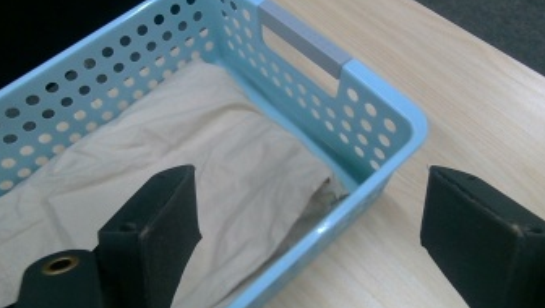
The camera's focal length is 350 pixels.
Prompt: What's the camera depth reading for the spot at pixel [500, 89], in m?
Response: Approx. 0.289 m

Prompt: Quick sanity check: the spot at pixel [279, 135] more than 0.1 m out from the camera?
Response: Yes

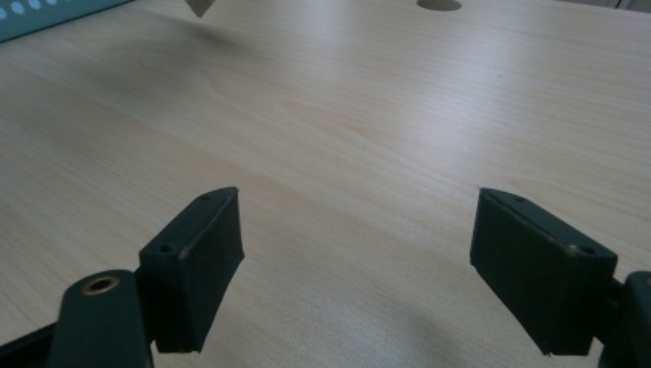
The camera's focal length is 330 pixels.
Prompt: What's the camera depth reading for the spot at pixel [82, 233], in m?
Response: Approx. 0.150 m

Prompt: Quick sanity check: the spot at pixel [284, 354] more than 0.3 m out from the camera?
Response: No

